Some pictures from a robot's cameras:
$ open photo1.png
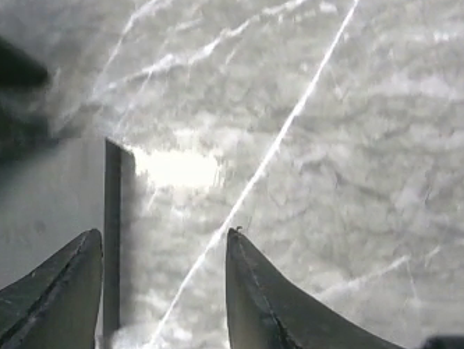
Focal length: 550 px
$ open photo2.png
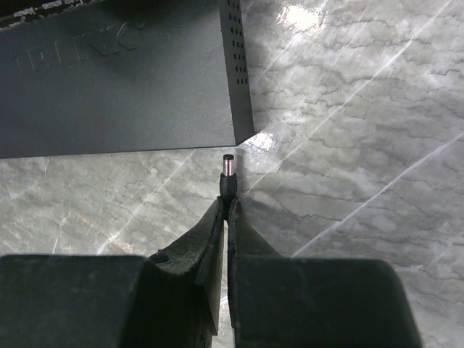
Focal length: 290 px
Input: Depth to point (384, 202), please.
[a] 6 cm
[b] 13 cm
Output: b
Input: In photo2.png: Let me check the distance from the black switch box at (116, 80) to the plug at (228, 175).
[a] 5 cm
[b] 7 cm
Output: b
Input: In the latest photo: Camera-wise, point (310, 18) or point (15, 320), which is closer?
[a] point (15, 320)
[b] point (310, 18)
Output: a
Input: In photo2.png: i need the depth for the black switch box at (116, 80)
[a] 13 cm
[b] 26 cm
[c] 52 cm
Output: a
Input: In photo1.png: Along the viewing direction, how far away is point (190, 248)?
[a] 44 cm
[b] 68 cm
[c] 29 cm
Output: c
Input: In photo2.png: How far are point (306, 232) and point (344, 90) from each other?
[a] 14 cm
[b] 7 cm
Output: b
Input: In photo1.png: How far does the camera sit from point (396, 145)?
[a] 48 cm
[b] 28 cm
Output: b
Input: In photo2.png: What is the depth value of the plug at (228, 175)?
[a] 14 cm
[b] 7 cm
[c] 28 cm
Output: a
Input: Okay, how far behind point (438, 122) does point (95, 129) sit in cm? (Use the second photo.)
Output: 3 cm
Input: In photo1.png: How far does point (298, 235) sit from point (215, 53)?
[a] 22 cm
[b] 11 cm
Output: b
